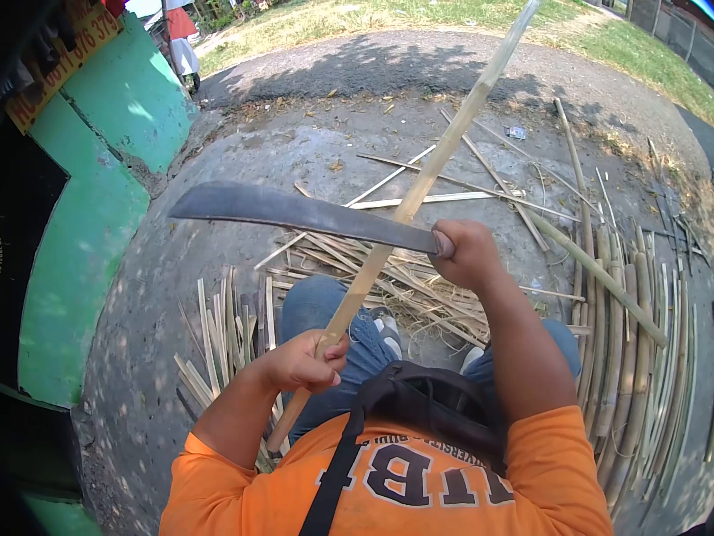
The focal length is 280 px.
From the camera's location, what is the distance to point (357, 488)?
20.3cm

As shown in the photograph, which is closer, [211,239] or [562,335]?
[562,335]

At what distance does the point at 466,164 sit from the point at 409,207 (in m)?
0.93

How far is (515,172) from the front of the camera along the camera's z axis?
0.99 metres

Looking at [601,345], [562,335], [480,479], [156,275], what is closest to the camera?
[480,479]

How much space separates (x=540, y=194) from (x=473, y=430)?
3.329ft

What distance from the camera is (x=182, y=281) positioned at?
1.04 metres

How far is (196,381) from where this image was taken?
2.624 ft

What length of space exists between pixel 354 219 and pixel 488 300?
0.708 feet

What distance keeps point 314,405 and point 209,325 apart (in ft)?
2.29

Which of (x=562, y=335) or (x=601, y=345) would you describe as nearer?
(x=562, y=335)

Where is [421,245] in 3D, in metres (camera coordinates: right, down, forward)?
(0.074, -0.026, 0.312)

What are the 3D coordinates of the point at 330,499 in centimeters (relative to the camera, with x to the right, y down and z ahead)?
(-3.0, 20.7, 18.1)

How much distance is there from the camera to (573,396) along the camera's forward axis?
0.26 meters

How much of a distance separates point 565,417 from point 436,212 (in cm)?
86.5

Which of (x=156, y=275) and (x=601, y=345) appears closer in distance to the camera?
(x=601, y=345)

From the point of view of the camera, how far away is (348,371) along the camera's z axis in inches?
17.77

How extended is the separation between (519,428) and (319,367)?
0.27 metres

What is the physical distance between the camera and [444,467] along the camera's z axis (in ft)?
0.86

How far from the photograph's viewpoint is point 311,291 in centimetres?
49.0

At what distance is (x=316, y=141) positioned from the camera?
1.29 metres

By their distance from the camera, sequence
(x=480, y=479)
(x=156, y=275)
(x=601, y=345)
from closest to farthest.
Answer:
(x=480, y=479) → (x=601, y=345) → (x=156, y=275)

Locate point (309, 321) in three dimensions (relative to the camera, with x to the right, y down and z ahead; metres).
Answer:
(-0.081, 0.089, 0.452)
